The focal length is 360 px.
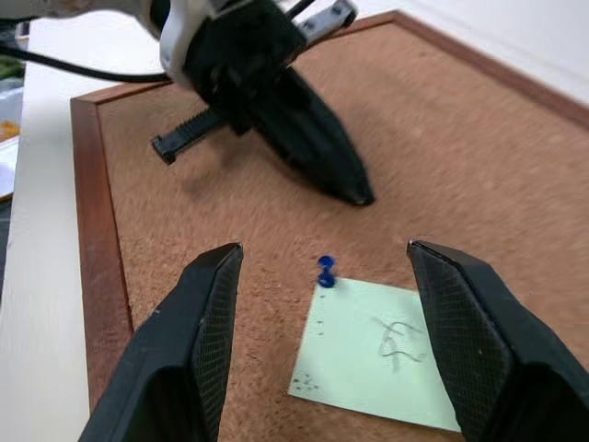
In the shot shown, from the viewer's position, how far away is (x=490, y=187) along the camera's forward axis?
7.11 inches

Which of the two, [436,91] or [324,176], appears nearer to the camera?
[324,176]

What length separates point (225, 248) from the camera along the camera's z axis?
0.102 metres

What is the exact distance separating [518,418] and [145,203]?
181 millimetres

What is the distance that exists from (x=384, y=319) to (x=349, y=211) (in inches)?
2.27

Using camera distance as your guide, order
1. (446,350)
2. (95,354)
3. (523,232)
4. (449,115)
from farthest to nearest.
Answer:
1. (449,115)
2. (523,232)
3. (95,354)
4. (446,350)

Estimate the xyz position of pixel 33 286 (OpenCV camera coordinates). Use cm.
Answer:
(-12.4, 3.1, 17.2)

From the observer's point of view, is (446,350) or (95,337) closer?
(446,350)

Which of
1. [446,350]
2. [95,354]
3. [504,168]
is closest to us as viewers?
[446,350]

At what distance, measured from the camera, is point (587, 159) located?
7.43 inches

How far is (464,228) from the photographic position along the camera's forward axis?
0.165 metres

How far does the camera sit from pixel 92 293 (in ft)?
0.510

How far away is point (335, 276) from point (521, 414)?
95 millimetres

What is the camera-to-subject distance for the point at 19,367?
146mm

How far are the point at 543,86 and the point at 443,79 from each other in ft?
0.203

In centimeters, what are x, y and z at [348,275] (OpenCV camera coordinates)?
(2.4, 2.3, 15.4)

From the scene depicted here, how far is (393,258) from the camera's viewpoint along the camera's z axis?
158mm

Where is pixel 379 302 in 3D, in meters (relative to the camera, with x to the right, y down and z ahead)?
(0.035, 0.032, 0.144)

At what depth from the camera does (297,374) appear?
0.128 m

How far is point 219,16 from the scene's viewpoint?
0.155 metres

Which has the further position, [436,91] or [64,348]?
[436,91]

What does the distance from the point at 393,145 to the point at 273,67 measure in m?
0.084

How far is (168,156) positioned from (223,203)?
36mm
